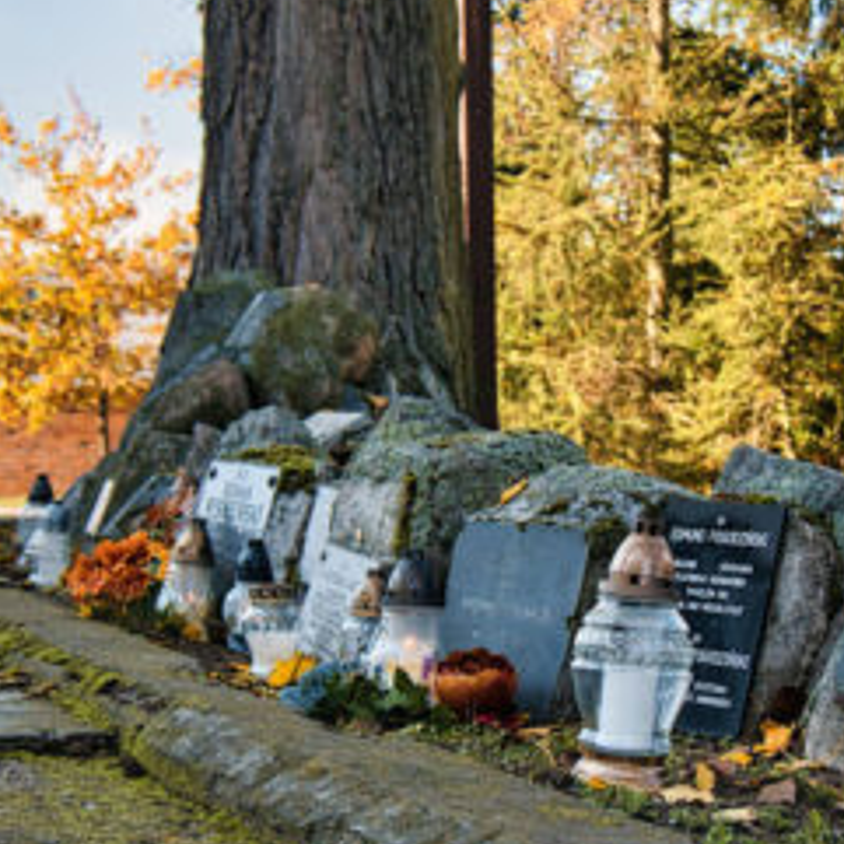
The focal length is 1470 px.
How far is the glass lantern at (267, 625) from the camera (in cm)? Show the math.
Opposite edges: (270, 583), (266, 679)
Physical size ~ 26.4 cm
Apparent size = sqrt((270 - 266)**2 + (679 - 583)**2) = 96 px
Distance = focal length * physical size / apparent size = 1470 * 26.4 / 96 = 404.2 cm
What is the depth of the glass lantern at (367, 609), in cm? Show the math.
Opposite edges: (376, 565), (351, 665)
Physical size ~ 25.6 cm
Apparent size = sqrt((376 - 351)**2 + (665 - 565)**2) = 103 px
Distance = focal length * physical size / apparent size = 1470 * 25.6 / 103 = 365.4 cm
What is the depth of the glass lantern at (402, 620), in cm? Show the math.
Opposite edges: (422, 554), (383, 687)
Physical size ~ 32.4 cm
Apparent size = sqrt((422 - 383)**2 + (687 - 554)**2) = 139 px
Distance = focal length * physical size / apparent size = 1470 * 32.4 / 139 = 342.6 cm
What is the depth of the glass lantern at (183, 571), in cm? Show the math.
Opposite edges: (201, 520), (174, 620)
Physical size ~ 33.6 cm
Apparent size = sqrt((201 - 174)**2 + (620 - 520)**2) = 104 px
Distance = focal length * physical size / apparent size = 1470 * 33.6 / 104 = 474.9 cm
